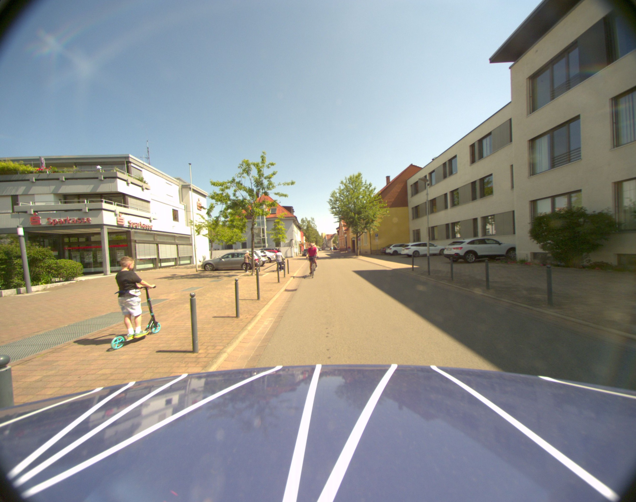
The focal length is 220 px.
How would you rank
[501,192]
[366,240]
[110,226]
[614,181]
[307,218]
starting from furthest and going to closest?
1. [307,218]
2. [366,240]
3. [501,192]
4. [110,226]
5. [614,181]

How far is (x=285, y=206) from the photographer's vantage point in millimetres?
44081

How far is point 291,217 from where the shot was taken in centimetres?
4005

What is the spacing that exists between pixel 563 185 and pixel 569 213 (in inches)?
86.8

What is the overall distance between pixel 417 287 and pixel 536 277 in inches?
186

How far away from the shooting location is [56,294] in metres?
10.3

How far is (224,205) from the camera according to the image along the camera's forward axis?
12782mm

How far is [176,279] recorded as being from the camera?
13.6 meters

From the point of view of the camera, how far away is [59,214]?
48.1 ft

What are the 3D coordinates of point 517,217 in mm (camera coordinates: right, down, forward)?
(11409, -2090, 12849)

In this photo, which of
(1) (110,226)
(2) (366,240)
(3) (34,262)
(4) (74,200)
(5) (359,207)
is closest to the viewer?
(3) (34,262)

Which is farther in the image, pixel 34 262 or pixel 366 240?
pixel 366 240

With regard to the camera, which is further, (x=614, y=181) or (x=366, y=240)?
(x=366, y=240)

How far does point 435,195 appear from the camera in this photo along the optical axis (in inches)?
1029

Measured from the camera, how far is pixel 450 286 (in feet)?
27.4

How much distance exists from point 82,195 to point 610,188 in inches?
1222

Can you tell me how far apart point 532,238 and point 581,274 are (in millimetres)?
2135

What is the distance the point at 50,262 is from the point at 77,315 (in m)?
9.88

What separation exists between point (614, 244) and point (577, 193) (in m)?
2.64

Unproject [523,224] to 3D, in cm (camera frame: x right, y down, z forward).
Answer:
(1144, -164, 1254)

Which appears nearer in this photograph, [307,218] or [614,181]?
[614,181]

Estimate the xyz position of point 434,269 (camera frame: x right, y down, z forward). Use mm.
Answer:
(6743, 920, 13049)

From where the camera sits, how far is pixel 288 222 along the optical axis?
40638 mm
